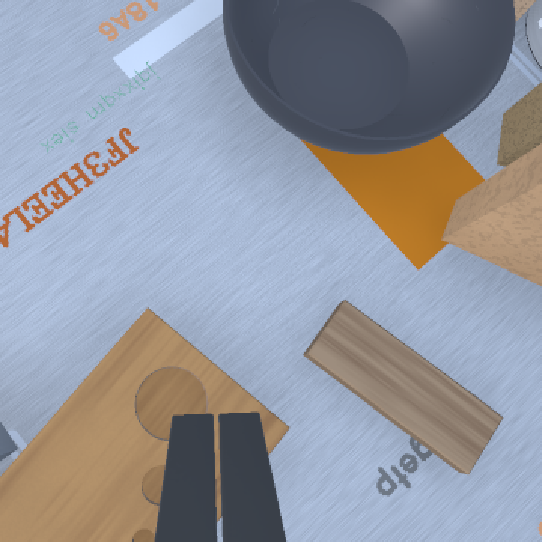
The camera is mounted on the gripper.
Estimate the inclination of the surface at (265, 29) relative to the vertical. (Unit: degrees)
52
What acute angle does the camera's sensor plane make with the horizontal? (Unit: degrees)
15
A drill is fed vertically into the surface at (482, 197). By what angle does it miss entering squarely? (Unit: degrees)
90
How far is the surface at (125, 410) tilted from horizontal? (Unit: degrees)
0
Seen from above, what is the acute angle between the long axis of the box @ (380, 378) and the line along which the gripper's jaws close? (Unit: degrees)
39
